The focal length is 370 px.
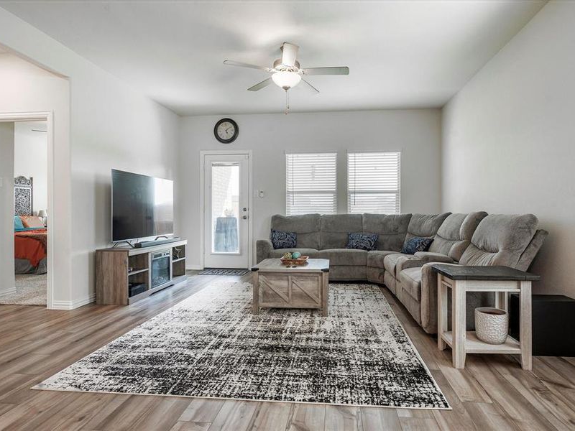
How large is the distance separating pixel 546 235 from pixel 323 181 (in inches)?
153

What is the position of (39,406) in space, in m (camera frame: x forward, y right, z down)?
(1.92, -1.29, 0.99)

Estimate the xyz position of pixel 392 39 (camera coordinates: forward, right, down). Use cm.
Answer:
(357, 103, -173)

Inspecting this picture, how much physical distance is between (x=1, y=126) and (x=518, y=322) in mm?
5696

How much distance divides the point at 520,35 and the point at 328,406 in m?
3.65

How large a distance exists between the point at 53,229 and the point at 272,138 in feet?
12.0

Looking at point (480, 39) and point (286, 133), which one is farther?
point (286, 133)

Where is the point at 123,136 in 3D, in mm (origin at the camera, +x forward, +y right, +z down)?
(4861, -2153, -1037)

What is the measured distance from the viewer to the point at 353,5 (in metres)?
3.00

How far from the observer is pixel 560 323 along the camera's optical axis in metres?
2.51

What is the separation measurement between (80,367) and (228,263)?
13.7 feet

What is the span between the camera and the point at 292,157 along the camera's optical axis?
21.0 ft

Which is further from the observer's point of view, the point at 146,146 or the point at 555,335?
the point at 146,146

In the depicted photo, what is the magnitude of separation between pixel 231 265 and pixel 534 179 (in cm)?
480

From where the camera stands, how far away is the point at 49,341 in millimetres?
2931

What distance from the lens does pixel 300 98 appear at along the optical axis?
216 inches

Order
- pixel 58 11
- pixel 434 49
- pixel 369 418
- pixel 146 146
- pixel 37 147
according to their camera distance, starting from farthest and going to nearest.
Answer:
1. pixel 37 147
2. pixel 146 146
3. pixel 434 49
4. pixel 58 11
5. pixel 369 418

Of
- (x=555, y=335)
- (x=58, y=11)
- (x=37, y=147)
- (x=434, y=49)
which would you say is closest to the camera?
(x=555, y=335)

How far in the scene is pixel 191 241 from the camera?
21.7ft

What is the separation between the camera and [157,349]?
2.69m

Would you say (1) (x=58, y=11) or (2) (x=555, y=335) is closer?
(2) (x=555, y=335)

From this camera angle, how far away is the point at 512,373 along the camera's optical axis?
7.43 ft

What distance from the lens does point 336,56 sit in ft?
13.1
